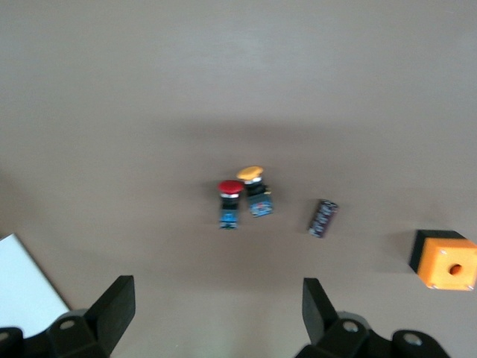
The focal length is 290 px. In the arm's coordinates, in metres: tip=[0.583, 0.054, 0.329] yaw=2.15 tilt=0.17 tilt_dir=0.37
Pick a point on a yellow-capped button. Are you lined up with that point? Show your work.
Yellow-capped button: at (249, 173)
Where the gripper would land: (238, 160)
Gap right in the image ≈ 0.017 m
Gap up in the image ≈ -0.015 m
Image right, in the arm's axes = (cos(yaw), sin(yaw)) = (cos(2.15), sin(2.15)) = (-0.547, 0.837)
Image up, in the arm's axes = (-sin(yaw), cos(yaw)) = (-0.837, -0.547)
Move = gap right × image right + gap up × image up = 0.017 × (-0.547, 0.837) + (-0.015) × (-0.837, -0.547) = (0.003, 0.022) m
New position = tip + move = (0.583, 0.054) + (0.003, 0.022) = (0.586, 0.076) m
Length of the move = √(0.003² + 0.022²) = 0.022 m
Lined up (within 0.02 m)? 0.022 ≥ 0.02, so no
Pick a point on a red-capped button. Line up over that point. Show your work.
Red-capped button: at (229, 186)
Where the gripper would land: (238, 160)
Gap right in the image ≈ -0.015 m
Gap up in the image ≈ -0.036 m
Image right, in the arm's axes = (cos(yaw), sin(yaw)) = (cos(2.15), sin(2.15)) = (-0.547, 0.837)
Image up, in the arm's axes = (-sin(yaw), cos(yaw)) = (-0.837, -0.547)
Move = gap right × image right + gap up × image up = -0.015 × (-0.547, 0.837) + (-0.036) × (-0.837, -0.547) = (0.038, 0.007) m
New position = tip + move = (0.583, 0.054) + (0.038, 0.007) = (0.621, 0.061) m
Length of the move = √(0.038² + 0.007²) = 0.039 m
Lined up before moving (within 0.02 m)? 0.039 ≥ 0.02, so no
